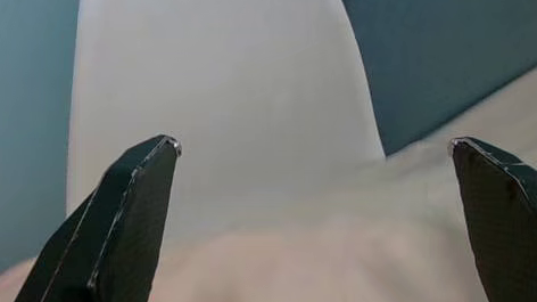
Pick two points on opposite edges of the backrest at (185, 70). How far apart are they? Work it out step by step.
Actual size ≈ 29.6 cm
Opposite edges: (73, 82), (358, 54)
Size in pixels = √((358 - 73)² + (82 - 54)²) = 286 px
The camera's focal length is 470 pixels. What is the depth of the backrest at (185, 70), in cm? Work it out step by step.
Depth = focal length · actual size / size in pixels = 470 · 29.6 / 286 = 48.6 cm
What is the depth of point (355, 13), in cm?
54.3
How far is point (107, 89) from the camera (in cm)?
43.3
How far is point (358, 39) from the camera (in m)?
0.570
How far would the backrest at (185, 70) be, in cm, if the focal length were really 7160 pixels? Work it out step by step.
Depth = focal length · actual size / size in pixels = 7160 · 29.6 / 286 = 741.0 cm
